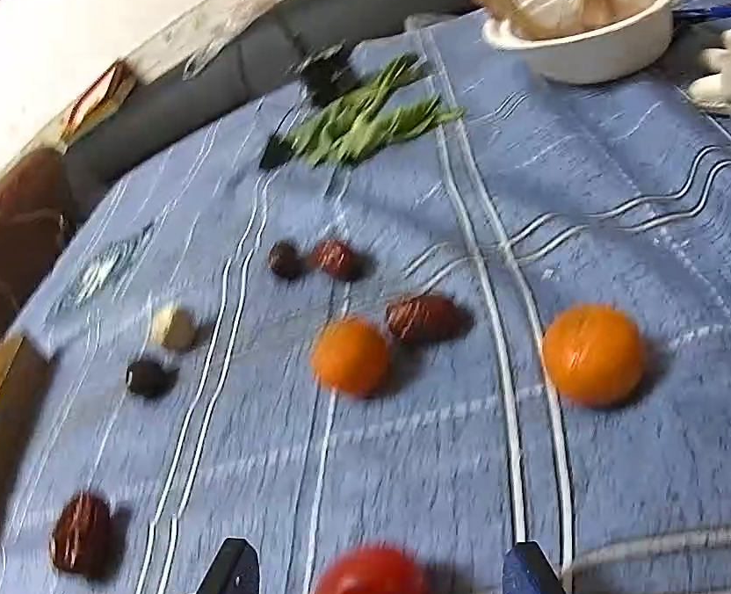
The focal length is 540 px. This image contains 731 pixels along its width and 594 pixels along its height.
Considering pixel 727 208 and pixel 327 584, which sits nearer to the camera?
pixel 327 584

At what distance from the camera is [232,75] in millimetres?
1369

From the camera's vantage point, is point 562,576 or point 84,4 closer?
point 562,576

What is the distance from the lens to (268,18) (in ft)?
4.34

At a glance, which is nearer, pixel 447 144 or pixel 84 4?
pixel 447 144

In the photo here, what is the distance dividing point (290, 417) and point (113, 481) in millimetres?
112

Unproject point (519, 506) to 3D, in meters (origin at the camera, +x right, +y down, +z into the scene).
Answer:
(0.045, 0.059, 0.143)

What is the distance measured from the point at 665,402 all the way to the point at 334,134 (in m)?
0.36

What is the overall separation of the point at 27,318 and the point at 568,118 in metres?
0.60

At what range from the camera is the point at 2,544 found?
0.852ft

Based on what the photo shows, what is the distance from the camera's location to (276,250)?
0.991 ft

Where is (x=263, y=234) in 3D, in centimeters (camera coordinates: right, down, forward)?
(-7.0, -4.5, 36.9)

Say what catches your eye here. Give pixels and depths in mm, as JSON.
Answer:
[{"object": "small red tomato", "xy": [371, 593], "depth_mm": 119}]

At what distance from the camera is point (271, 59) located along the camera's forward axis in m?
1.33

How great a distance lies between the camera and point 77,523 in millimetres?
204

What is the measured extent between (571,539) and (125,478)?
0.711 feet

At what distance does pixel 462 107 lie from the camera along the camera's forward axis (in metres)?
0.38

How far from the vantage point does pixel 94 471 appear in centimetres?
26.3
